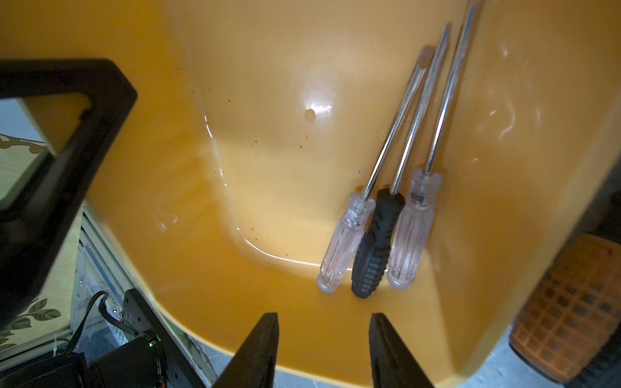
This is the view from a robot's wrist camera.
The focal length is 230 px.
Q: Which of the spot at pixel (232,239) or the spot at pixel (225,115) is the shorter distance from the camera? Format: JSON
A: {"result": "spot at pixel (225,115)"}
Q: At what distance from the camera does the spot at pixel (238,96) appear, in m? Format: JSON
A: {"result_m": 0.130}
Q: Compute the depth of the spot at pixel (427,306) in camera coordinates. Report lengths in m. Format: JSON
A: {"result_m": 0.123}
